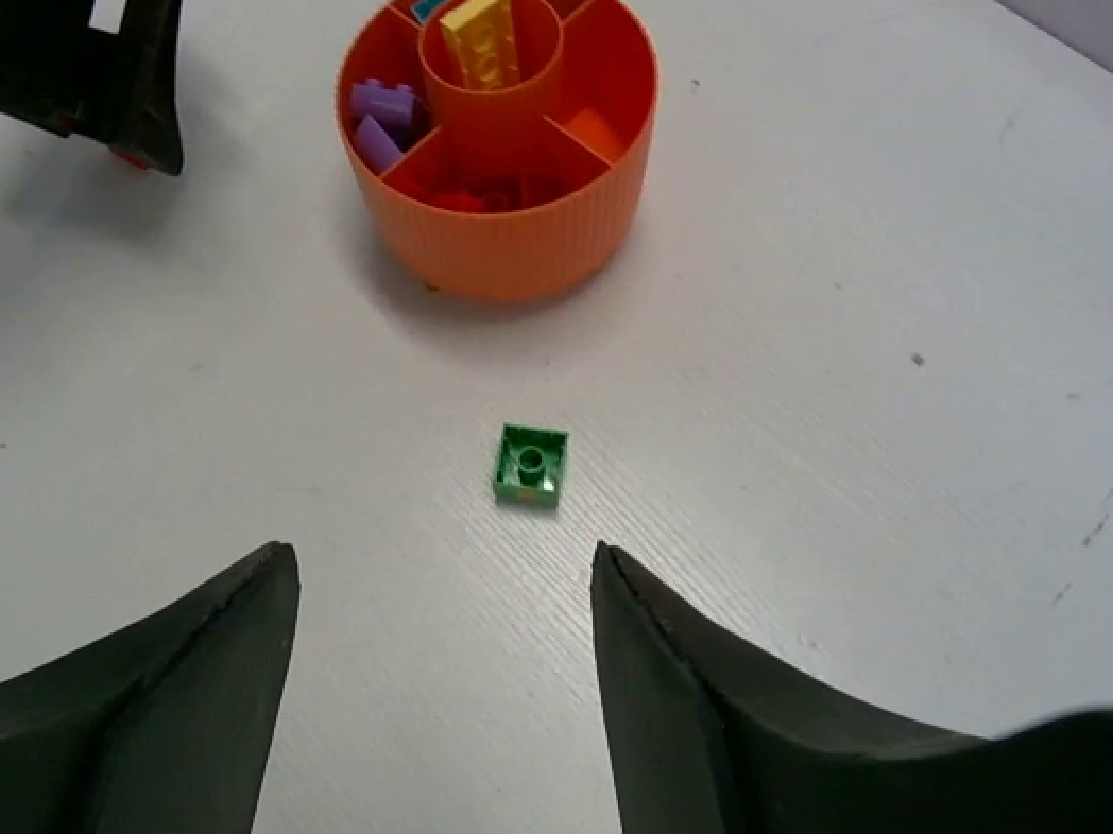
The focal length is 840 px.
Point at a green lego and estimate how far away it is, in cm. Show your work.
Position in the image: (532, 455)
Edges: (524, 504), (535, 428)
Size in pixels = √((535 - 524)² + (504 - 428)²) = 77 px
True size ≈ 3.7 cm
Depth = focal length × true size / size in pixels = 840 × 3.7 / 77 = 40.4 cm
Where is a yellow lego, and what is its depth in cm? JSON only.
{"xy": [481, 30], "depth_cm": 36.9}
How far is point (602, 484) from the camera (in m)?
0.410
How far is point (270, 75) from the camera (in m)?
0.518
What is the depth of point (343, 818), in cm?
36.8
